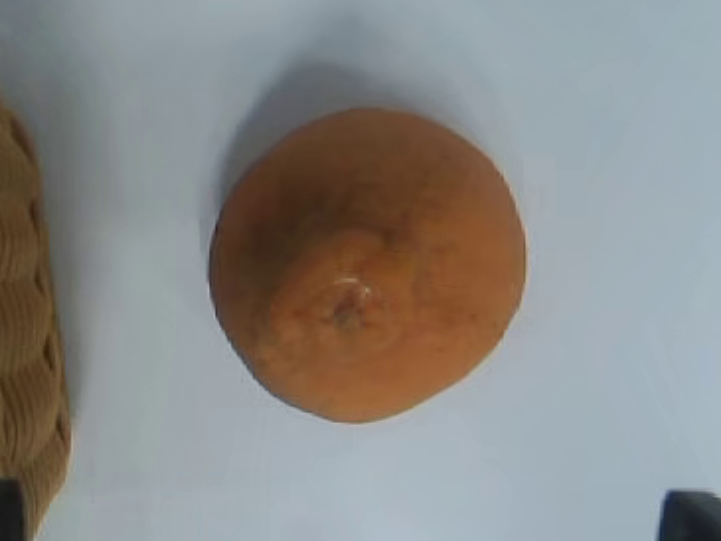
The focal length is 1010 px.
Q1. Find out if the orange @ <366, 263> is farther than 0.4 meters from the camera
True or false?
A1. false

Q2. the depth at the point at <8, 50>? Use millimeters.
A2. The camera sees the point at <8, 50> at a depth of 308 millimeters.

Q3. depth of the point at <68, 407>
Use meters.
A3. The point at <68, 407> has a depth from the camera of 0.311 meters.

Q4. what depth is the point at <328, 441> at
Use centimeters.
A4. From the lens, the point at <328, 441> is about 30.5 centimeters away.

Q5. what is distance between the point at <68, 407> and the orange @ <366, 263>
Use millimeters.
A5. The direct distance between the point at <68, 407> and the orange @ <366, 263> works out to 133 millimeters.

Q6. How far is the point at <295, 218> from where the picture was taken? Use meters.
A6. In camera coordinates, the point at <295, 218> has a depth of 0.243 meters.

